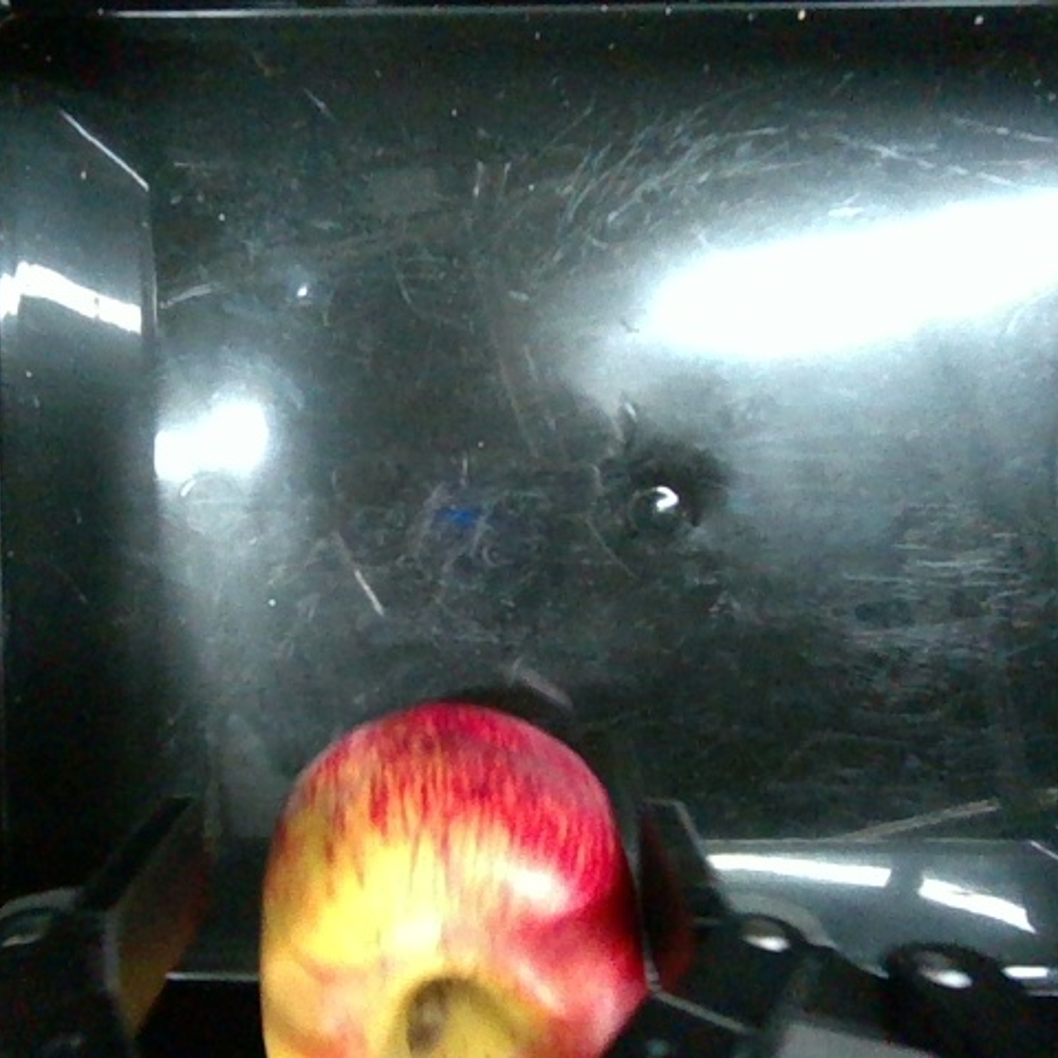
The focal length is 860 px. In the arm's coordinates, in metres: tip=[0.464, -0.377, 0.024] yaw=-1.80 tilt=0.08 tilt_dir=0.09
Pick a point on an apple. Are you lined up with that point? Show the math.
Apple: pixel (444, 882)
Spot straight below the gripper: (420, 861)
Error right in the image ≈ 0.008 m
Error up in the image ≈ 0.015 m, after correcting for the viewing angle (in raw pixels, the point is below the landing spot)
Image right, in the arm's axes = (cos(yaw), sin(yaw)) = (cos(-1.80), sin(-1.80)) = (-0.227, -0.974)
Image up, in the arm's axes = (-sin(yaw), cos(yaw)) = (0.974, -0.227)
Move = error right * image right + error up * image up = 0.008 * (-0.227, -0.974) + 0.015 * (0.974, -0.227) = (0.013, -0.011) m
Goal = tip + move = (0.464, -0.377) + (0.013, -0.011) = (0.477, -0.388) m
Distance to move = sqrt(0.013^2 + (-0.011)^2) = 0.017 m
Lined up (within 0.02 m)? 0.017 < 0.02, so yes
